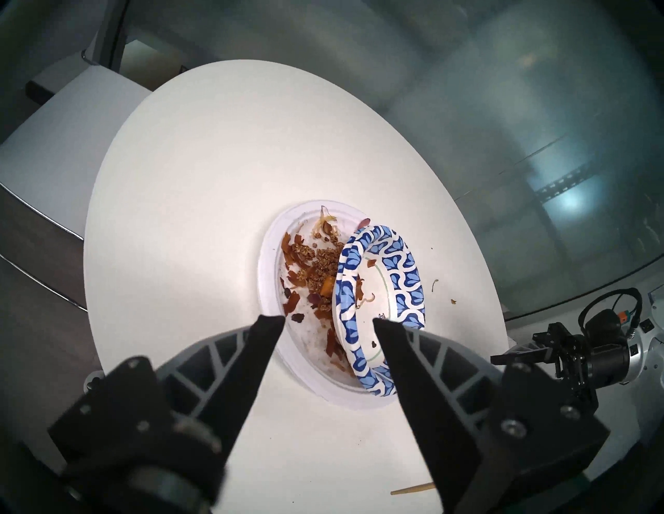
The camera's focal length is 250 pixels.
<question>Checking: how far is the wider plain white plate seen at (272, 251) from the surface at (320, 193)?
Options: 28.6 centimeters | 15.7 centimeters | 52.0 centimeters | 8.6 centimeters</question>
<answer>15.7 centimeters</answer>
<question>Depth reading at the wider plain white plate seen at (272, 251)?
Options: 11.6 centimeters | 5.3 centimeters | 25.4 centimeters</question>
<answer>25.4 centimeters</answer>
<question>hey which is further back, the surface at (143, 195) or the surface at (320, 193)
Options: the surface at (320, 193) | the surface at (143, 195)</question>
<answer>the surface at (320, 193)</answer>
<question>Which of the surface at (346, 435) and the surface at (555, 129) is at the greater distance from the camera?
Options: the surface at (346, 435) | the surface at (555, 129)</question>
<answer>the surface at (555, 129)</answer>
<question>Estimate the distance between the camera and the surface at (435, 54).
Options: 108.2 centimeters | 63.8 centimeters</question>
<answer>63.8 centimeters</answer>
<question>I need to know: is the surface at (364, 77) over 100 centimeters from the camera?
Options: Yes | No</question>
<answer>No</answer>
